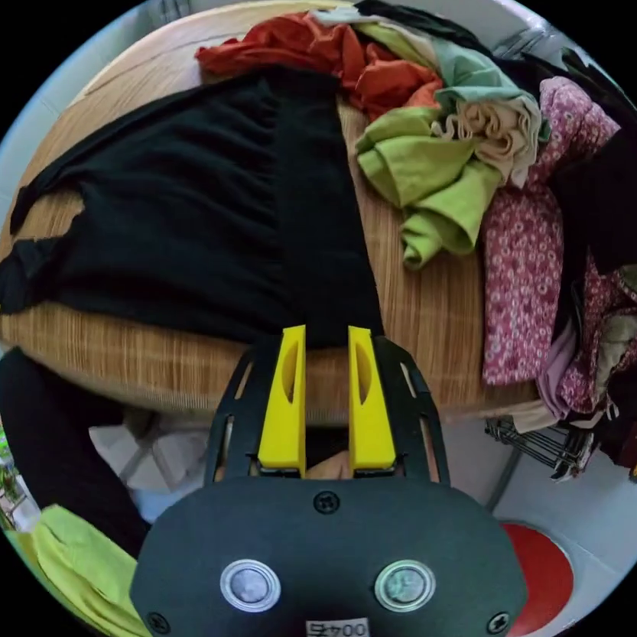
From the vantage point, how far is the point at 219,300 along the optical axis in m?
0.24

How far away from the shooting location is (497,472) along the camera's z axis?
110.4cm

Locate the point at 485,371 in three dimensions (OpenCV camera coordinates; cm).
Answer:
(27.0, 7.9, 27.3)

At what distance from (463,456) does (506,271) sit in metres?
1.51

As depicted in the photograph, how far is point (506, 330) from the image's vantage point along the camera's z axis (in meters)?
0.25

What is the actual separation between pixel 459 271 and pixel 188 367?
418 mm

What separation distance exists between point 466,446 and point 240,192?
1745 millimetres

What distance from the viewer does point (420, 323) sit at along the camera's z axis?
27.7 centimetres

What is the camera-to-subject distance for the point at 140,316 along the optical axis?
9.26 inches

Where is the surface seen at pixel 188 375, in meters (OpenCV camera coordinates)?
(-0.173, 0.071, 0.247)

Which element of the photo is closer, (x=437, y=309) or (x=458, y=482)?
(x=437, y=309)

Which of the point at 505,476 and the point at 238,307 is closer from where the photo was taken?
the point at 238,307

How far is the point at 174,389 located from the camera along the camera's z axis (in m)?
0.24

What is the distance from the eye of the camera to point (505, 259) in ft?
0.83

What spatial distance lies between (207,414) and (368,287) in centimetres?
26.9

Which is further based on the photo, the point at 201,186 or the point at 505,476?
the point at 505,476

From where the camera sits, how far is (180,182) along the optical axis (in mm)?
243

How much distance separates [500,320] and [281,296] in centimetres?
32.9

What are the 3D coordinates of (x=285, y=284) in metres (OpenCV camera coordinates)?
(-0.040, -0.041, 0.256)

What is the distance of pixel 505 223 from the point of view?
251 mm

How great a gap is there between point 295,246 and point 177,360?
0.695 ft
